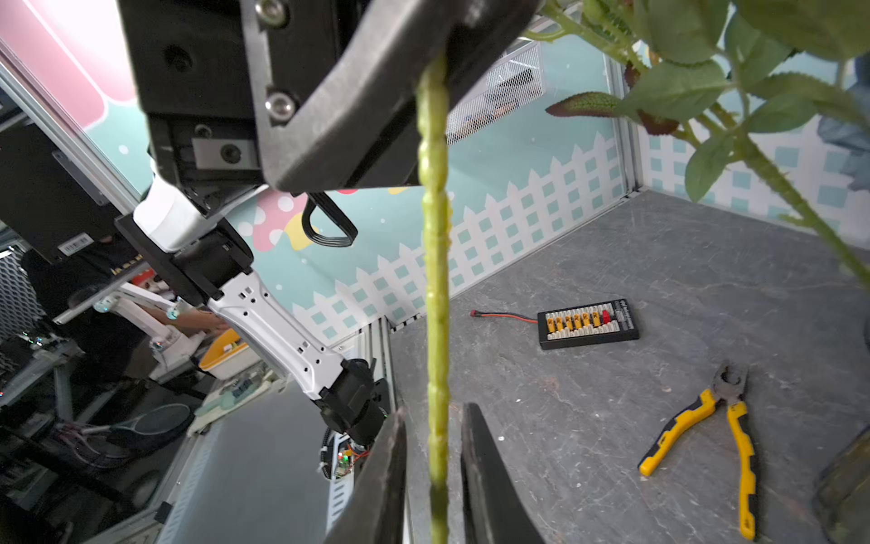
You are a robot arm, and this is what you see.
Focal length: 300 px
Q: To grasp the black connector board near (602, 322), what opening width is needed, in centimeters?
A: 6.7cm.
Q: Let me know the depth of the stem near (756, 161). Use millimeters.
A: 159mm.
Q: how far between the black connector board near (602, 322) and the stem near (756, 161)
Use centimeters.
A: 37.7cm.
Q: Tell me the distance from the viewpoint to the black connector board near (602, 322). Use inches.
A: 19.3in.
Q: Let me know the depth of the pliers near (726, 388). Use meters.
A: 0.352m.
